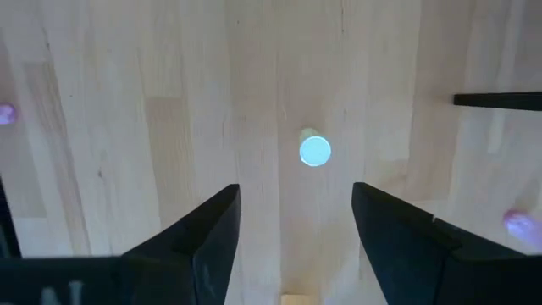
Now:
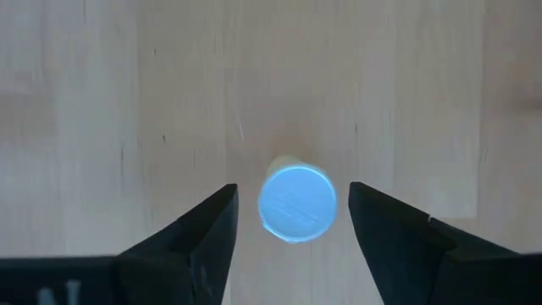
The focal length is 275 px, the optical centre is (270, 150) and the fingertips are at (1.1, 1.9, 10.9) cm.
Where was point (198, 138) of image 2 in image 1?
[263, 118]
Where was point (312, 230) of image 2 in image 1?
[323, 164]
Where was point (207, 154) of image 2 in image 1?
[267, 126]
